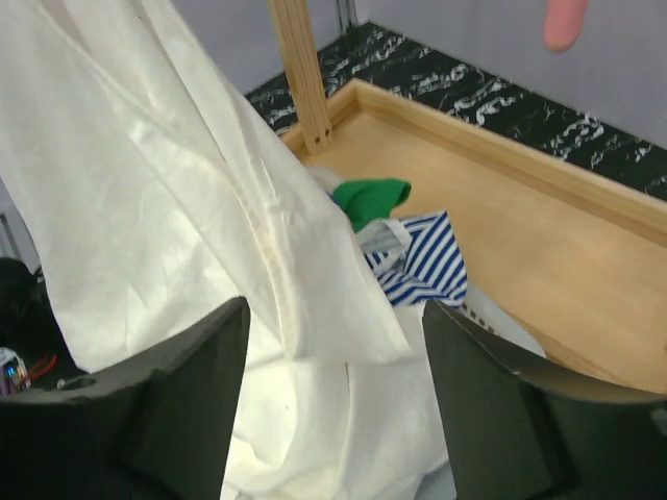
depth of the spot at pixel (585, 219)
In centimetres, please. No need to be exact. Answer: Approximately 50 centimeters.
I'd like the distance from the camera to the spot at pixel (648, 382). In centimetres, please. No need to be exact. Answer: Approximately 39 centimeters.
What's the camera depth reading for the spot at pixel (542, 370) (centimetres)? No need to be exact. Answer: Approximately 8 centimeters.
